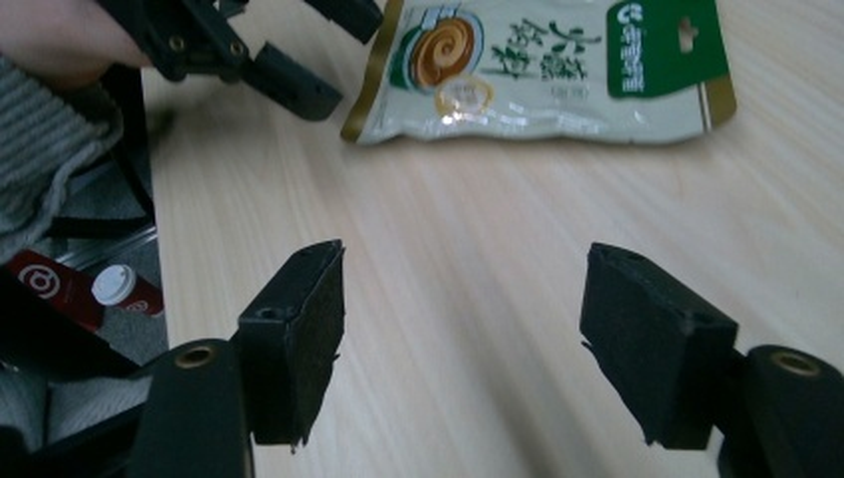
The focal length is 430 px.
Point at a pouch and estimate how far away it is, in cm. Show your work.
Position in the image: (558, 68)
Edges: (365, 72), (729, 72)
Span in the image = 729 - 365 = 364 px
True span ≈ 18.5 cm
Depth = focal length * true span / span in the image = 430 * 18.5 / 364 = 21.9 cm
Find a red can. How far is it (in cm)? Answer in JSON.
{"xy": [62, 285], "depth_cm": 99.8}
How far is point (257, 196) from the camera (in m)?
0.243
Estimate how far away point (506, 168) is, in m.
0.212
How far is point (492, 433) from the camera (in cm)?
15.7
